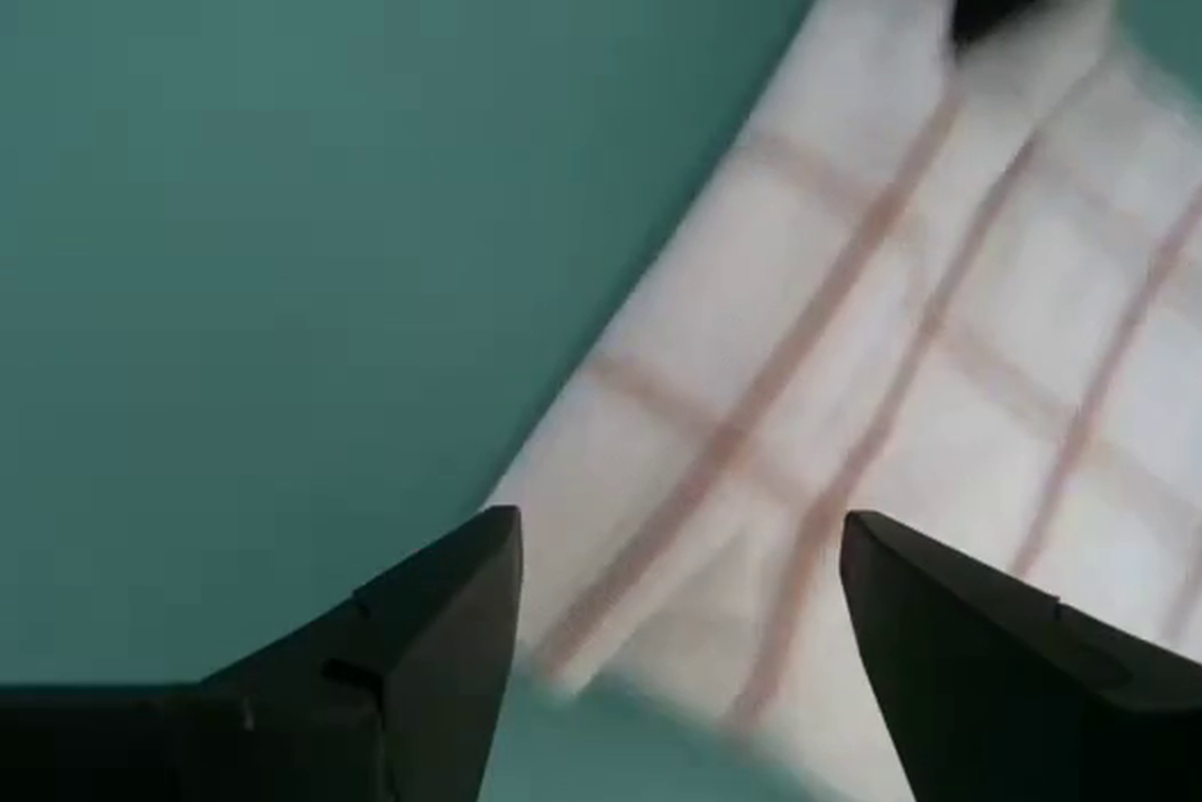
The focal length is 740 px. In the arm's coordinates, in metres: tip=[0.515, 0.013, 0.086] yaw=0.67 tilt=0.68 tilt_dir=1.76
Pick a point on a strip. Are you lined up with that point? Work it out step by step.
Strip: at (561, 647)
Spot straight below the gripper: (534, 559)
Gap right in the image ≈ 0.007 m
Gap up in the image ≈ -0.021 m
Image right, in the arm's axes = (cos(yaw), sin(yaw)) = (cos(0.67), sin(0.67)) = (0.784, 0.621)
Image up, in the arm's axes = (-sin(yaw), cos(yaw)) = (-0.621, 0.784)
Move = gap right × image right + gap up × image up = 0.007 × (0.784, 0.621) + (-0.021) × (-0.621, 0.784) = (0.019, -0.012) m
New position = tip + move = (0.515, 0.013) + (0.019, -0.012) = (0.534, 0.001) m
Distance to move = √(0.019² + (-0.012)²) = 0.022 m
Lined up (within 0.02 m)? 0.022 ≥ 0.02, so no
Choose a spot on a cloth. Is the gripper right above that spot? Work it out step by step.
Cloth: at (972, 323)
Spot straight below the gripper: (534, 559)
Gap right in the image ≈ 0.131 m
Gap up in the image ≈ 0.072 m
Image right, in the arm's axes = (cos(yaw), sin(yaw)) = (cos(0.67), sin(0.67)) = (0.784, 0.621)
Image up, in the arm's axes = (-sin(yaw), cos(yaw)) = (-0.621, 0.784)
Move = gap right × image right + gap up × image up = 0.131 × (0.784, 0.621) + 0.072 × (-0.621, 0.784) = (0.058, 0.138) m
New position = tip + move = (0.515, 0.013) + (0.058, 0.138) = (0.573, 0.151) m
Distance to move = √(0.058² + 0.138²) = 0.150 m
Lined up (within 0.02 m)? 0.150 ≥ 0.02, so no
